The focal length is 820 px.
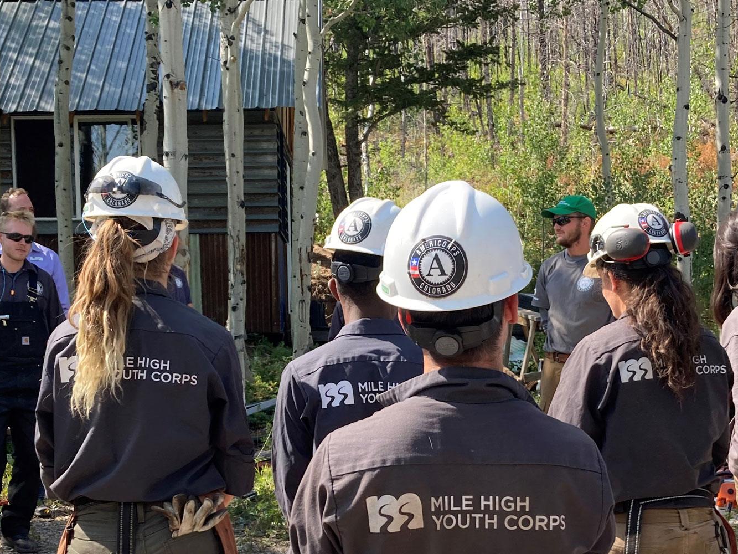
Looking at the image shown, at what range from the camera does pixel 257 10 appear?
16.6 metres

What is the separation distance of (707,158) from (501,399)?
28.1 metres

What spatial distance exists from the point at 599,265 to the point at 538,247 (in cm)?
1665

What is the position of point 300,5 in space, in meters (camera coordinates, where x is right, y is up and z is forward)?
(-0.93, 3.71, 11.29)

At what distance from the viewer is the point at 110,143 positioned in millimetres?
14842

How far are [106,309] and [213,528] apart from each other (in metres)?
0.90

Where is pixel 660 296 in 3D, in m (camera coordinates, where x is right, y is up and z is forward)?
(1.08, -0.07, 3.06)

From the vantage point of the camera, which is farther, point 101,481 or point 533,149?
point 533,149

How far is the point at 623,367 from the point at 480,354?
52.4 inches

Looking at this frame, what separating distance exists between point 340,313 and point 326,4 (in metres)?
9.82

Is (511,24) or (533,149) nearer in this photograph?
(533,149)

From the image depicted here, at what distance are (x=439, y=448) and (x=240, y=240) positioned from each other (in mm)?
9496

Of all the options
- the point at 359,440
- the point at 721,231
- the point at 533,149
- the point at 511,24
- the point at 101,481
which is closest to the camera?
the point at 359,440

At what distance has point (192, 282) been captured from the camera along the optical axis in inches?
577

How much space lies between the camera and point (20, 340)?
5780 mm

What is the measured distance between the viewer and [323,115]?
16.6 meters

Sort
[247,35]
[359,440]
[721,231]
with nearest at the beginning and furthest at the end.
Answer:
1. [359,440]
2. [721,231]
3. [247,35]

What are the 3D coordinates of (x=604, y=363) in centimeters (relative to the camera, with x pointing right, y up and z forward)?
(87, -32, 304)

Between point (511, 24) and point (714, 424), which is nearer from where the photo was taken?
point (714, 424)

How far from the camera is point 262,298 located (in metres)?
14.7

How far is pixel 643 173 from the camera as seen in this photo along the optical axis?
2123 centimetres

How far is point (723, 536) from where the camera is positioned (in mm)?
3097

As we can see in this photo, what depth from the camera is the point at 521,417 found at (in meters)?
1.81
